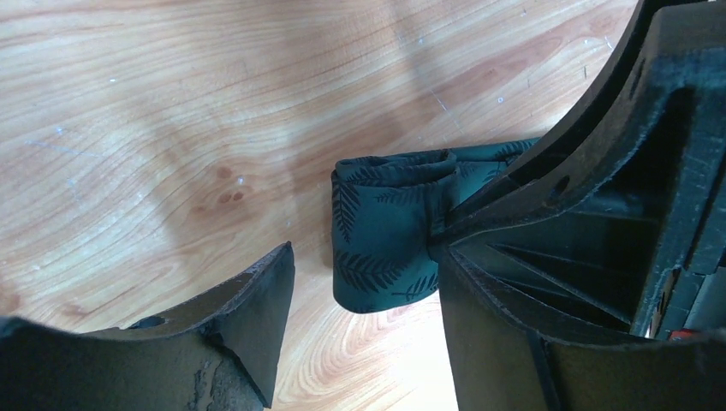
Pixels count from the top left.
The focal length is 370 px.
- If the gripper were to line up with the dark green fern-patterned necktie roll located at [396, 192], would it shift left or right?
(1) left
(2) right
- (2) right
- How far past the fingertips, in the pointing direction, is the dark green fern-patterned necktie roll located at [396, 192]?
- 0.012 m
